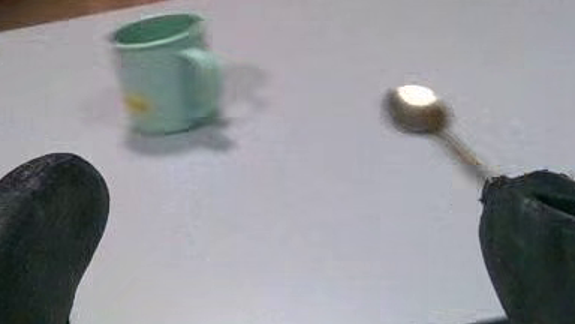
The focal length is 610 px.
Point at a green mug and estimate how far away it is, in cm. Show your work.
Position in the image: (165, 71)
Edges: (119, 86), (215, 62)
Span in the image = √((215 - 119)² + (86 - 62)²) = 99 px
True span ≈ 7.2 cm
Depth = focal length × true span / span in the image = 610 × 7.2 / 99 = 44.4 cm
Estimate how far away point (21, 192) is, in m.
0.081
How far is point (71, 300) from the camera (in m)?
0.091
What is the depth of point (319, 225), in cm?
34.3
